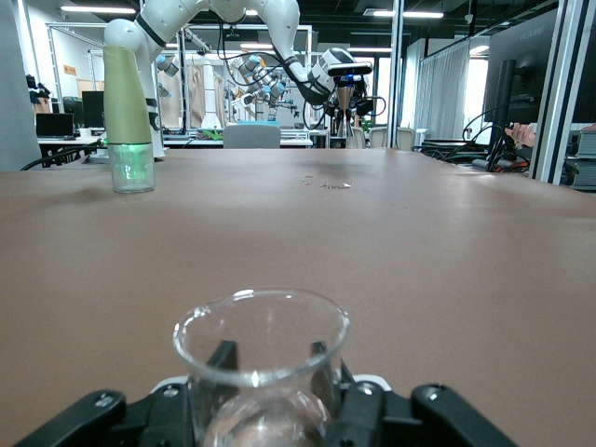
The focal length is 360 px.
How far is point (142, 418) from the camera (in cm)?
10.7
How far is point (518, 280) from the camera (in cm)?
28.3
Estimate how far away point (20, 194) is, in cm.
60.5
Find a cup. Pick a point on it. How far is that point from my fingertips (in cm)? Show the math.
Where the fingertips would meet: pixel (276, 356), depth ~ 16.4 cm
Cup: pixel (259, 348), depth ~ 16.8 cm
Forward = object depth - fingertip depth = 16.8 - 16.4 = 0.4 cm
Right of the fingertips ~ -0.8 cm
Down from the fingertips ~ -0.2 cm
Distance = sqrt(forward**2 + right**2 + down**2) = sqrt(0.4**2 + (-0.8)**2 + (-0.2)**2) = 0.9 cm
